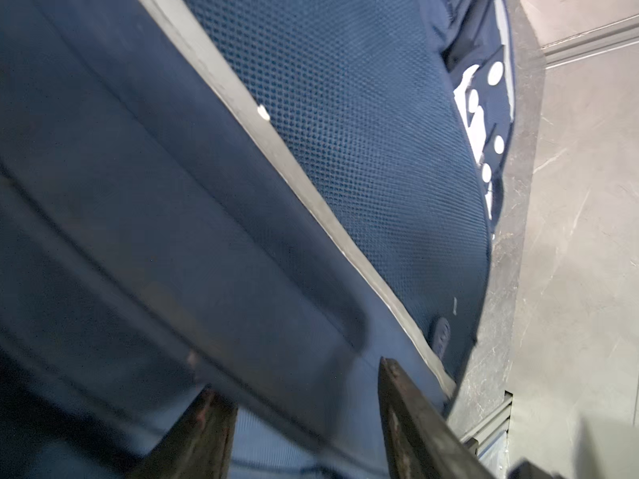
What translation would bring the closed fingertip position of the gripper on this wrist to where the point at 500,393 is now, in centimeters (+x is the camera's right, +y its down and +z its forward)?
(38.1, 25.2, 49.2)

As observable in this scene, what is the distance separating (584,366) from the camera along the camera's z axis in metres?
0.562

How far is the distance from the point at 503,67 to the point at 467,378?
444 mm

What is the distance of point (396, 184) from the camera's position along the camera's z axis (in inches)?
4.64

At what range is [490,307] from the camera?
0.510m

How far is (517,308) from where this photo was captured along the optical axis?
25.38 inches

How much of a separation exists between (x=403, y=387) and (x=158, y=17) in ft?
0.373

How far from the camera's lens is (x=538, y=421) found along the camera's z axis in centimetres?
60.6

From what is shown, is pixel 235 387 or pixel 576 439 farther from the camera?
pixel 576 439

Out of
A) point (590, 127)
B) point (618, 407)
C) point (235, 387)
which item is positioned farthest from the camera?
point (590, 127)

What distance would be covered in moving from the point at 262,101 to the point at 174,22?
2.7 centimetres

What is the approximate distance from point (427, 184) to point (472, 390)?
0.493 metres

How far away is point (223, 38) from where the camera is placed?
71mm

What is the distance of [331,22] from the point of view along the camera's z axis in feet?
0.271

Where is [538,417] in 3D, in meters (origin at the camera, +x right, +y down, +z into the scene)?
(0.467, 0.356, 0.606)

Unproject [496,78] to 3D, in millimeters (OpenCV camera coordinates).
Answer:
(123, -106, 189)

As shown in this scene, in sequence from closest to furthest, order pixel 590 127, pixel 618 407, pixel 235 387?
pixel 235 387, pixel 618 407, pixel 590 127

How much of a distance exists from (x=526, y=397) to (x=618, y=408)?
0.451ft

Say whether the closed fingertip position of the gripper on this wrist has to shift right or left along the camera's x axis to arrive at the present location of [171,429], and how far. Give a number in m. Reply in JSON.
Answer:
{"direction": "left", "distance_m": 0.033}

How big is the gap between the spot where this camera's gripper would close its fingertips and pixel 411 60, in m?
0.125

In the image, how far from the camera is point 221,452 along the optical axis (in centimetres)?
7.7

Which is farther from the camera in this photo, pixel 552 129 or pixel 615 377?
pixel 552 129

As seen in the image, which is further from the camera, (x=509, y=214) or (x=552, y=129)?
(x=552, y=129)

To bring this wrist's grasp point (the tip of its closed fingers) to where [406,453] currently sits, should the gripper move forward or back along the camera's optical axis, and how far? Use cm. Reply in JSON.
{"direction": "back", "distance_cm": 2.9}

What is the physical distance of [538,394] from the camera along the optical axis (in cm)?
60.8

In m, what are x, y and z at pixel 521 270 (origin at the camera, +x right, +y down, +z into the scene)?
(0.467, 0.066, 0.644)

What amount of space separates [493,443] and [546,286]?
0.327 meters
